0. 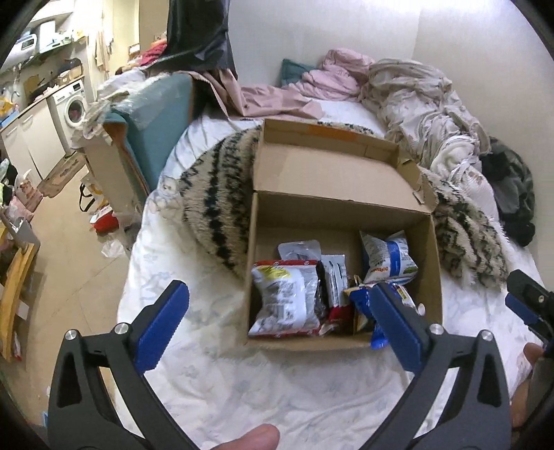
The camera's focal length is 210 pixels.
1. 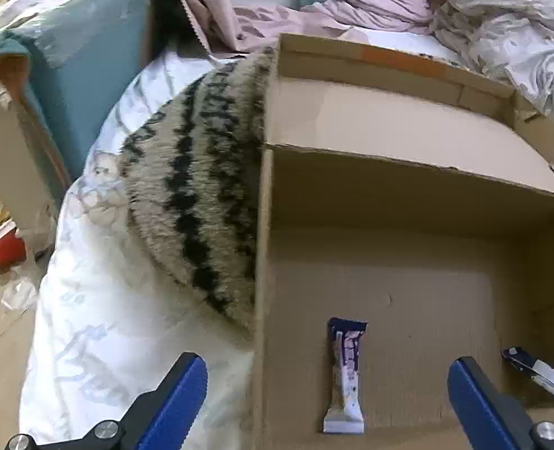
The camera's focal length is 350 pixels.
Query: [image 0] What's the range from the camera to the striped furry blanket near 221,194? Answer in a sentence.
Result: The range from the camera to the striped furry blanket near 221,194 is 33.1 centimetres.
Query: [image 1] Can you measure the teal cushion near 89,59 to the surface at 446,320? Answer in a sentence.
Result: The direct distance between the teal cushion near 89,59 and the surface at 446,320 works out to 54.9 centimetres.
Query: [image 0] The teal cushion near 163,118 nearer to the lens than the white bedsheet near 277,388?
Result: No
